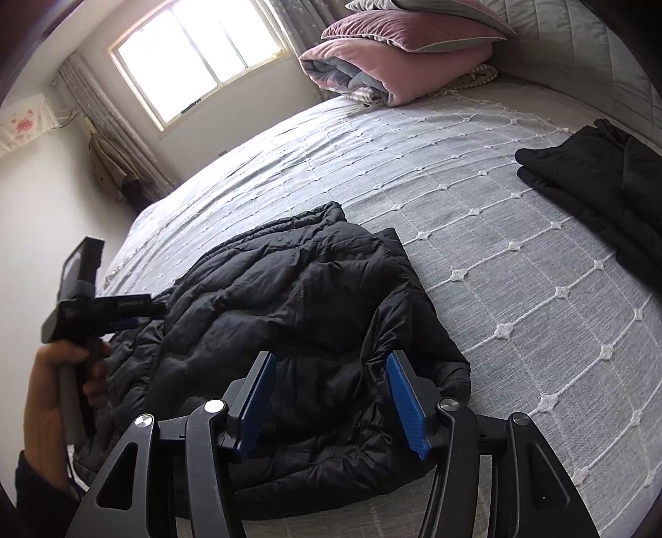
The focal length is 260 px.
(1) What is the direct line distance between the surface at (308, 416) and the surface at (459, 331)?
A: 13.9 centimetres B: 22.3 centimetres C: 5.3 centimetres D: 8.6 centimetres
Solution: A
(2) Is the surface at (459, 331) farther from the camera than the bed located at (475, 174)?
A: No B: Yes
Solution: A
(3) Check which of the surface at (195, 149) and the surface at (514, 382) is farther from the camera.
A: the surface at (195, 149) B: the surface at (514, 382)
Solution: A
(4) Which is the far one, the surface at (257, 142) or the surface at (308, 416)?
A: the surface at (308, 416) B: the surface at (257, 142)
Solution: B
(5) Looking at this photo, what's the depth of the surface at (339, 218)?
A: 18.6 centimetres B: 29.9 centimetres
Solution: B
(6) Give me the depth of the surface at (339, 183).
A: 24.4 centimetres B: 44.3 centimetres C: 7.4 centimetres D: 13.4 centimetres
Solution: B
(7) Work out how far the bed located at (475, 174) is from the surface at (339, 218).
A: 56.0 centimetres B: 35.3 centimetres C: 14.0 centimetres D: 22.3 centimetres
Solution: D
